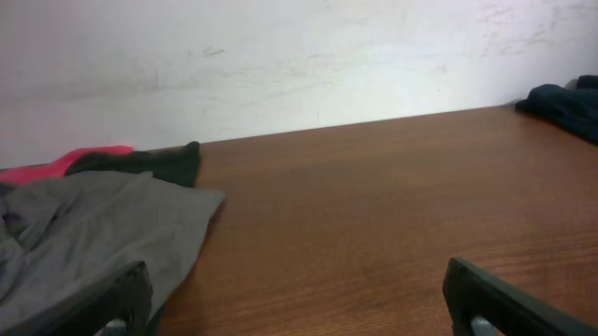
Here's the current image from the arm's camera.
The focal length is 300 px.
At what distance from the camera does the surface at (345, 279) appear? approximately 30.2 centimetres
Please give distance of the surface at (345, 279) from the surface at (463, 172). approximately 27.4 centimetres
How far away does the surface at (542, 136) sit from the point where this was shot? approximately 53.5 centimetres
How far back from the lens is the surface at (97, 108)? approximately 55.6 centimetres
